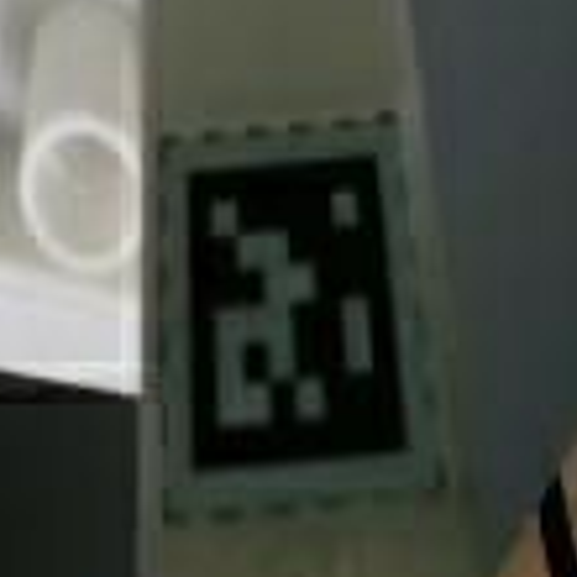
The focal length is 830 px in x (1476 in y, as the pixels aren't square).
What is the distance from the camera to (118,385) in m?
0.241

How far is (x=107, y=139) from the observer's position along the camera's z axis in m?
0.203

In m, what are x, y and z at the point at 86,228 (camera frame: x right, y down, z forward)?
(-0.053, -0.009, 0.217)

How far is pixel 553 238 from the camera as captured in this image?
0.275 m

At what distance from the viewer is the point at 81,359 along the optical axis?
9.25 inches

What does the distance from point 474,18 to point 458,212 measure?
0.044 meters

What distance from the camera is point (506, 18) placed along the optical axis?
234mm

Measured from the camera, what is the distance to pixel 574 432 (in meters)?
0.327

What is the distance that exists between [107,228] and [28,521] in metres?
0.134

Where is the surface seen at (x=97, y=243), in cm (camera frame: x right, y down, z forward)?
(-5.1, -0.7, 21.7)

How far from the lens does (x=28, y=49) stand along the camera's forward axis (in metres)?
0.223

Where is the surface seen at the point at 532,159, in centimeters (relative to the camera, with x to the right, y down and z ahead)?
(7.5, -2.2, 25.9)

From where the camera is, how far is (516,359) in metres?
0.302

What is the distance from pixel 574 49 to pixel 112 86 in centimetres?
13.0

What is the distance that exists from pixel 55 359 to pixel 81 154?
36mm

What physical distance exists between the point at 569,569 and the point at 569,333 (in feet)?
1.363

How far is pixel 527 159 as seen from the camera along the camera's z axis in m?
0.259
